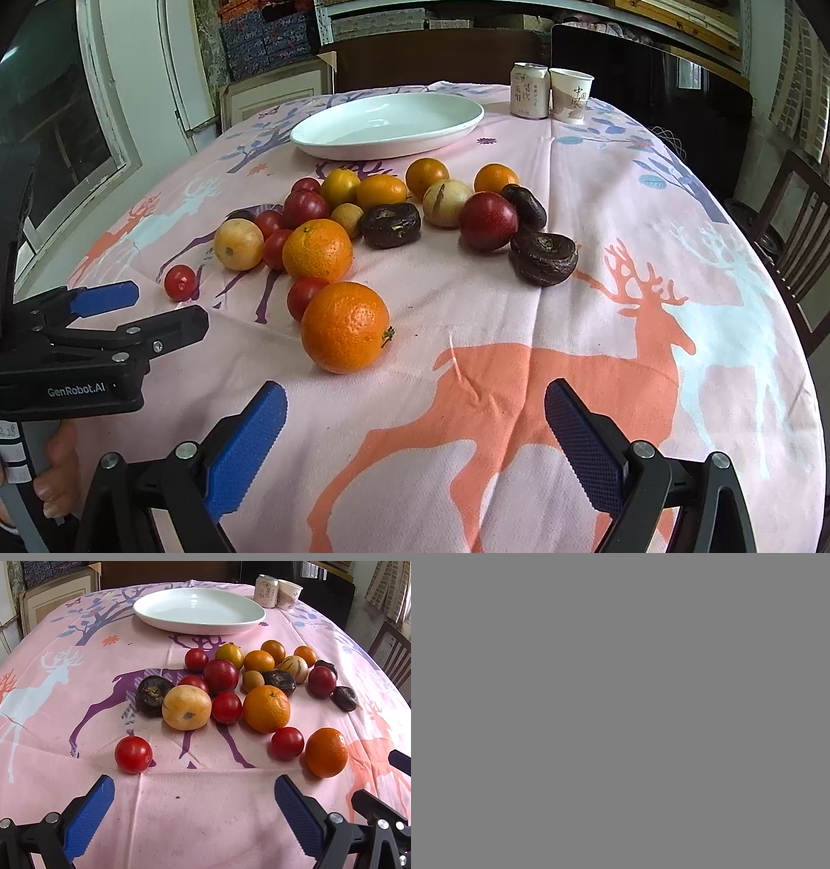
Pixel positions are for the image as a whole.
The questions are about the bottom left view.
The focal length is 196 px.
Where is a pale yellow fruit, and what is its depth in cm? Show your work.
Location: (186, 711)
Edge pixels: (162, 704), (211, 710)
Span in pixels = √((211 - 162)² + (710 - 704)²) = 49 px
True span ≈ 4.1 cm
Depth = focal length × true span / span in pixels = 196 × 4.1 / 49 = 16.4 cm
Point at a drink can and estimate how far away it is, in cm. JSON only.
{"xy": [266, 591], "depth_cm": 39.9}
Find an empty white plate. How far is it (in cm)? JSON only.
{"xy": [199, 610], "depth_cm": 36.4}
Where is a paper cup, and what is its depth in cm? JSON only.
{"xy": [289, 594], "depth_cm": 39.3}
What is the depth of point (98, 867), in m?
0.101
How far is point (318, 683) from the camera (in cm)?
20.9
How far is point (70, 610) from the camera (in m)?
0.413
